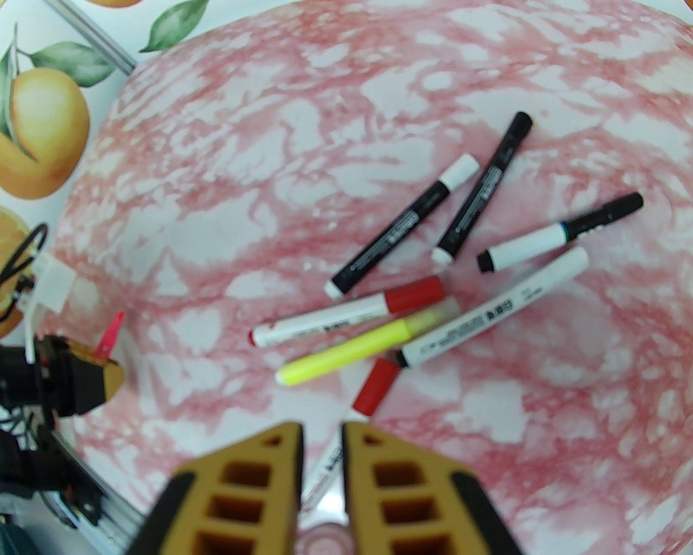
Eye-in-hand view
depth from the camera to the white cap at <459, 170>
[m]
0.242

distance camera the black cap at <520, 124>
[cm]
23.3

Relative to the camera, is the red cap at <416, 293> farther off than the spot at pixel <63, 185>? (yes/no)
no

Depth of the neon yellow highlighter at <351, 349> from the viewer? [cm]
23.2

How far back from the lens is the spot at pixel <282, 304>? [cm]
27.7

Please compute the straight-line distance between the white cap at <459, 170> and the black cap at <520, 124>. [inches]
2.7

